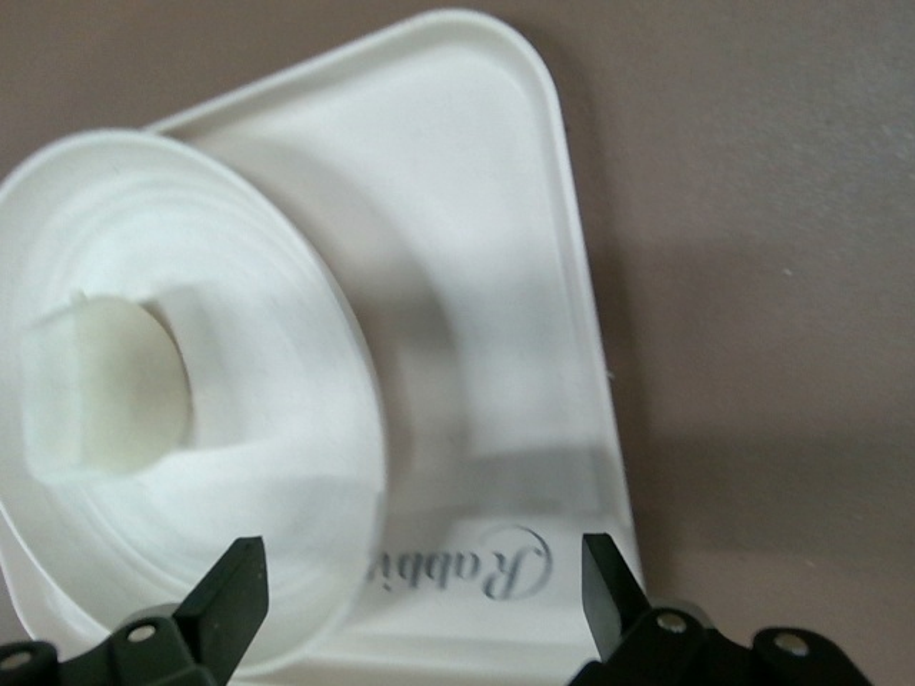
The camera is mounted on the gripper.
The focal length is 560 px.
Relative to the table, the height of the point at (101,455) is 0.039m.
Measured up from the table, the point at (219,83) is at 0.000m.
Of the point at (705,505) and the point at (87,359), the point at (705,505) is lower.
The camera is 0.165m above the table.
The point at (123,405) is 0.029m above the table.
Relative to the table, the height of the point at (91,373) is 0.035m.
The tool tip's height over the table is 0.029m.
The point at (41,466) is 0.050m above the table.
